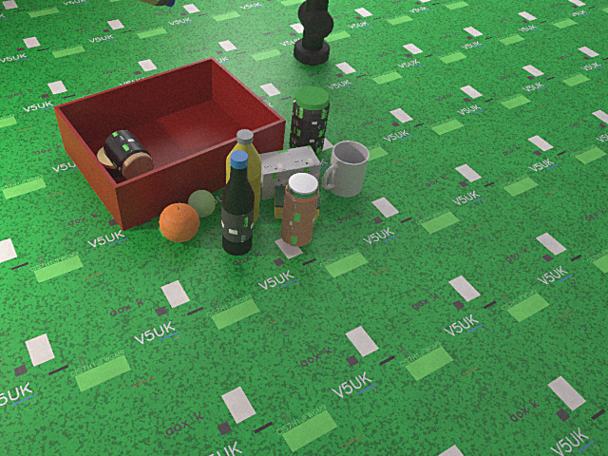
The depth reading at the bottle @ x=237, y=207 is 3 ft.
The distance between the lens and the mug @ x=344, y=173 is 4 ft.
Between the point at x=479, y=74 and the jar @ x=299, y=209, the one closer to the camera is the jar @ x=299, y=209.
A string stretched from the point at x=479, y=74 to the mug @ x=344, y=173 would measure 2 ft.
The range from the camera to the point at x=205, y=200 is 4 ft.
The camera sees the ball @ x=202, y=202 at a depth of 4 ft.
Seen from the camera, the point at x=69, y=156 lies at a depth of 4 ft.
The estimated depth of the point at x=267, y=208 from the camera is 4 ft.
